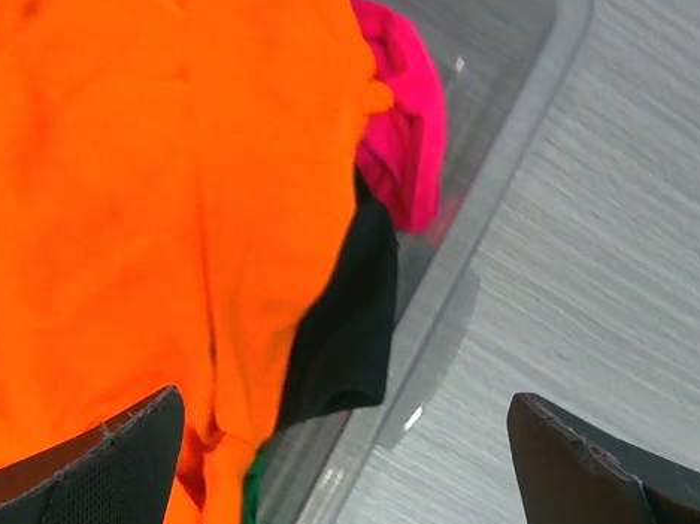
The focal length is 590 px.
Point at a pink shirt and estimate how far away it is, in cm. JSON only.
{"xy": [408, 123], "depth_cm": 29.8}
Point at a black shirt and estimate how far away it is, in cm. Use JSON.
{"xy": [348, 324], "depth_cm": 26.4}
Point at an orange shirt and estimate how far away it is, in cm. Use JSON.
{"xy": [139, 197], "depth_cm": 20.3}
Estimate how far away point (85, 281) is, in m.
0.21
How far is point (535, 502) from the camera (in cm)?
13.1
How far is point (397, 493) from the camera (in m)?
0.35
